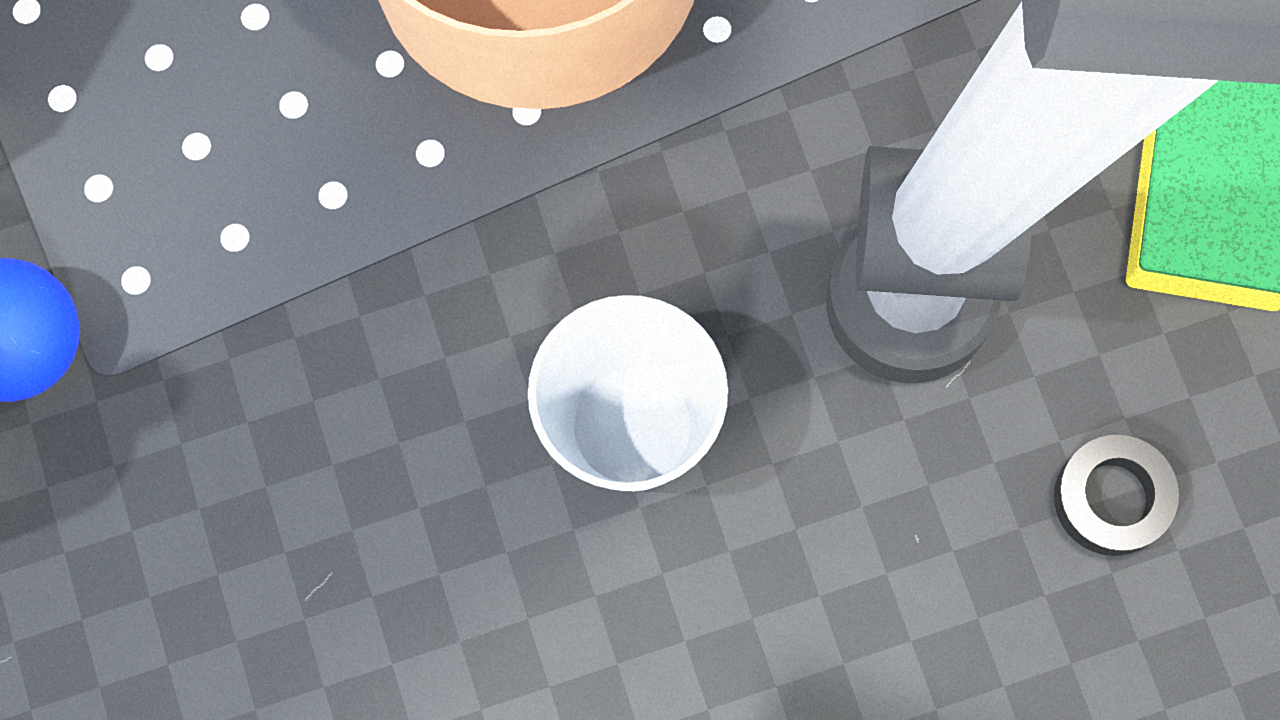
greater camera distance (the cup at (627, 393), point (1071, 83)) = cup at (627, 393)
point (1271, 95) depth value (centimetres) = 92.4
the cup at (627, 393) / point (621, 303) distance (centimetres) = 7.6
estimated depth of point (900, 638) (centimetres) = 90.1
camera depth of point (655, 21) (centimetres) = 92.0
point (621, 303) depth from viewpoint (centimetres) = 86.3
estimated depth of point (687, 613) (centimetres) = 90.6
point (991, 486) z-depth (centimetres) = 91.7
